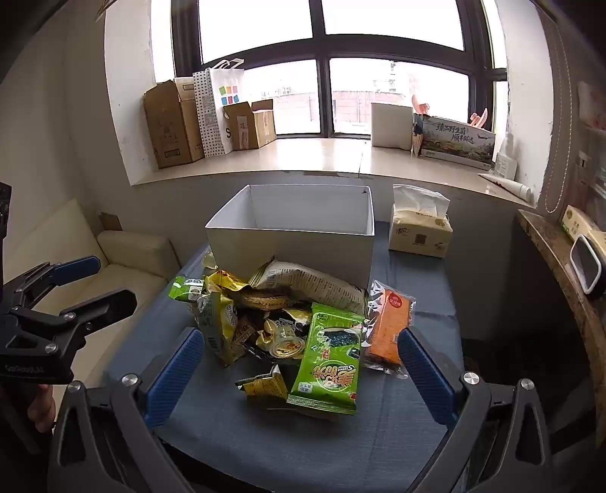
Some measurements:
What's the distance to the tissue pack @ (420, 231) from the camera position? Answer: 17.0 inches.
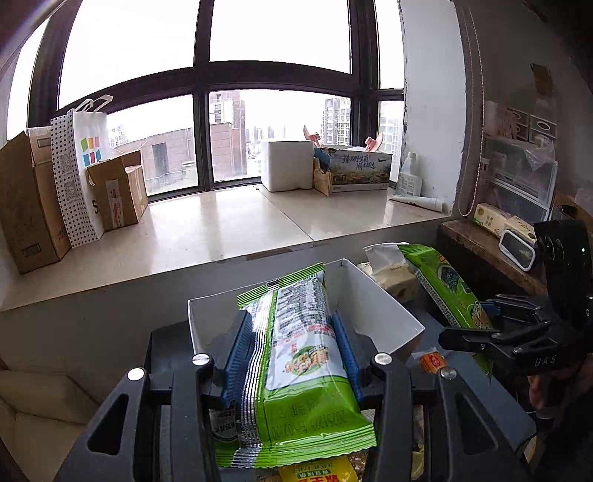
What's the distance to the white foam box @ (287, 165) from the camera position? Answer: 28.9 inches.
